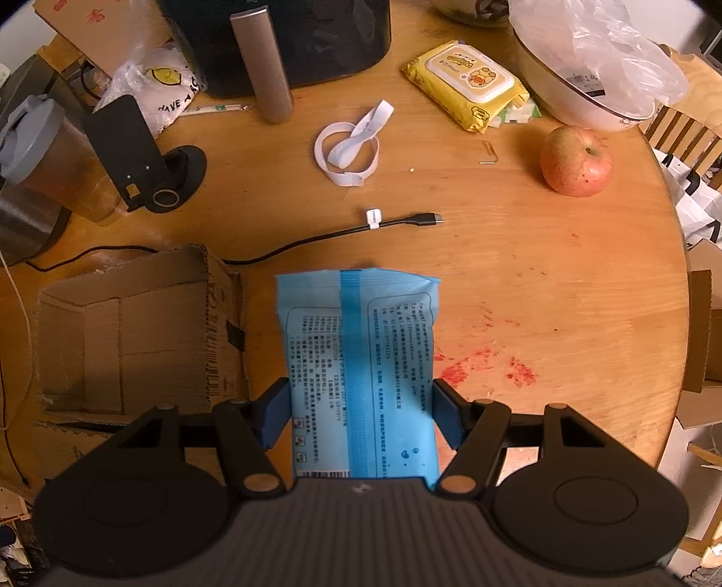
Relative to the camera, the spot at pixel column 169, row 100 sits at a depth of 322 millimeters.
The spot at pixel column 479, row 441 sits 71 millimeters from the camera.
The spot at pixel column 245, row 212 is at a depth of 312 millimeters.
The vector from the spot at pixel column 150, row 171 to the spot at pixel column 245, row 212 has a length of 110 millimeters.
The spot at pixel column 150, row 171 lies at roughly 261 millimeters from the camera.
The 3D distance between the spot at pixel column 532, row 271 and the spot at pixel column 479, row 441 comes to 259 millimeters.
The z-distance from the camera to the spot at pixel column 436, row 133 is 318 millimeters.
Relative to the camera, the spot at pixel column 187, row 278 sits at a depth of 280 millimeters.
